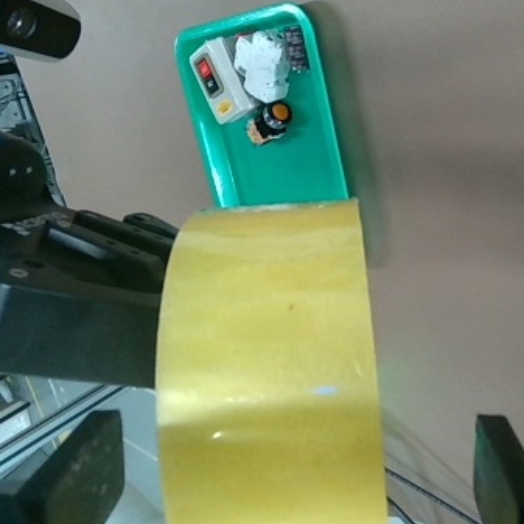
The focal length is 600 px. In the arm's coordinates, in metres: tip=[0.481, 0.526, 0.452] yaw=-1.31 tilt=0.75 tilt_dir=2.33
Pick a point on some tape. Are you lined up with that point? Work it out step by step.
Tape: at (271, 378)
Spot straight below the gripper: (304, 428)
Offset right in the image ≈ -0.001 m
Offset up in the image ≈ 0.024 m
Image right, in the arm's axes = (cos(yaw), sin(yaw)) = (cos(-1.31), sin(-1.31)) = (0.258, -0.966)
Image up, in the arm's axes = (-sin(yaw), cos(yaw)) = (0.966, 0.258)
Move = offset right · image right + offset up · image up = -0.001 · (0.258, -0.966) + 0.024 · (0.966, 0.258) = (0.023, 0.007) m
Goal = tip + move = (0.481, 0.526) + (0.023, 0.007) = (0.504, 0.533) m
Distance to move = √(0.023² + 0.007²) = 0.024 m
Lined up (within 0.02 m)? 0.024 ≥ 0.02, so no
